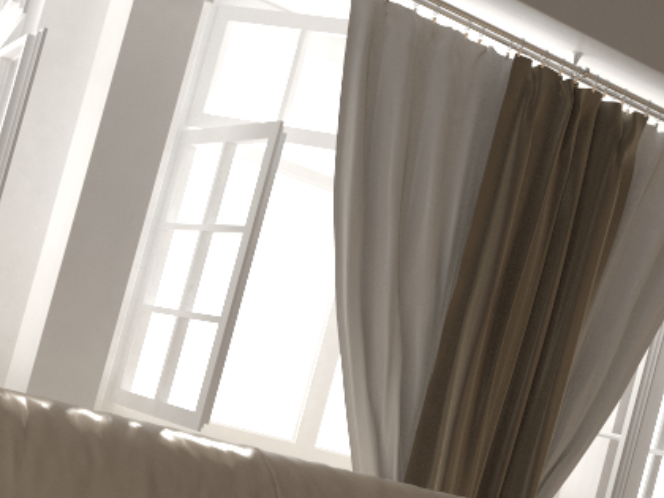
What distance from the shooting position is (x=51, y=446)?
2.88 m

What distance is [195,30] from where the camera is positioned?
164 inches

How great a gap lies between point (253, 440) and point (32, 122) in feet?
4.26

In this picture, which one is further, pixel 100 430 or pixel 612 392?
pixel 612 392

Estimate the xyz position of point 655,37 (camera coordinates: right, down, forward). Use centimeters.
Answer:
(99, -65, 433)

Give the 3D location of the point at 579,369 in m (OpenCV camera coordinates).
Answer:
(0.80, 0.39, 4.50)

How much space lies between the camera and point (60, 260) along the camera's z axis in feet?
13.1

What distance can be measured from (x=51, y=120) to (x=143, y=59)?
1.39ft

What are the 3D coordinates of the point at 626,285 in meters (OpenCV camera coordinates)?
(0.96, 0.12, 4.53)

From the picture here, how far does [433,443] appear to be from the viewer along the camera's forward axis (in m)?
4.11

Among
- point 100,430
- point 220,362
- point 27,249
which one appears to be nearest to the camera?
point 100,430

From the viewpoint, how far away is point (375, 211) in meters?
4.10

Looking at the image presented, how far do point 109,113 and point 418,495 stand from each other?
1.43m

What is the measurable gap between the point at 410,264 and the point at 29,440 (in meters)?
1.57

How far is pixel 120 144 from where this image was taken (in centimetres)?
408

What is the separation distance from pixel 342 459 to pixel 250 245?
125cm

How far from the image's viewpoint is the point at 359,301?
13.3 feet

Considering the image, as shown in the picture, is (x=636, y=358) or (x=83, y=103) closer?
(x=83, y=103)

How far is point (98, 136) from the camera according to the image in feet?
13.3

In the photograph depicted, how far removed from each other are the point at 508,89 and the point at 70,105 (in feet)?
4.34

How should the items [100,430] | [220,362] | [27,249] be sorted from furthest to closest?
[27,249], [220,362], [100,430]

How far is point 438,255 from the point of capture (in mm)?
4179
